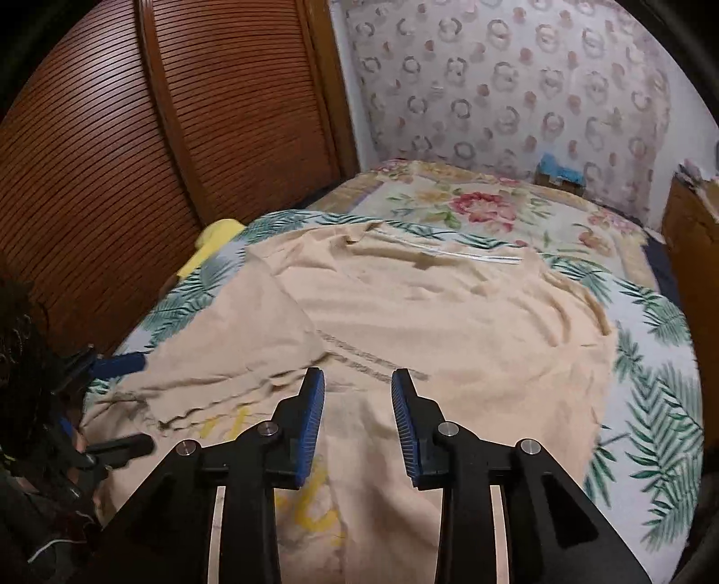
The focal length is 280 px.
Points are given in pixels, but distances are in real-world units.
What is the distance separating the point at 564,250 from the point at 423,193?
1.913 ft

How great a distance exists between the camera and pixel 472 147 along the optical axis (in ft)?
5.051

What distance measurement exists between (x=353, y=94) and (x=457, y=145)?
0.852 m

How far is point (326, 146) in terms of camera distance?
108.9 centimetres

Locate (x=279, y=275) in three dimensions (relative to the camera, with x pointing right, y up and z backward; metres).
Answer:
(-0.103, 0.041, -0.346)

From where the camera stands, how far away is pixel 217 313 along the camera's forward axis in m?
0.313

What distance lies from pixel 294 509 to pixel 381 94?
86.24 inches

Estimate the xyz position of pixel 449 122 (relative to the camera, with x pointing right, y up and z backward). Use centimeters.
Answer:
(59.1, 122.7, -149.8)

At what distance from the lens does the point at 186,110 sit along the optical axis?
0.546 meters

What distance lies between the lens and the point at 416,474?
6.6 centimetres

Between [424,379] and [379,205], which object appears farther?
[379,205]

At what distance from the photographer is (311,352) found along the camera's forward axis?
258 millimetres

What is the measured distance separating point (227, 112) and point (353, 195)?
1.887 ft

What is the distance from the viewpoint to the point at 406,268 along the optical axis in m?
0.310

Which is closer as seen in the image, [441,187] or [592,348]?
[592,348]

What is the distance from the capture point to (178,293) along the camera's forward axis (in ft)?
1.148

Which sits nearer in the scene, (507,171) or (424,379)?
(424,379)
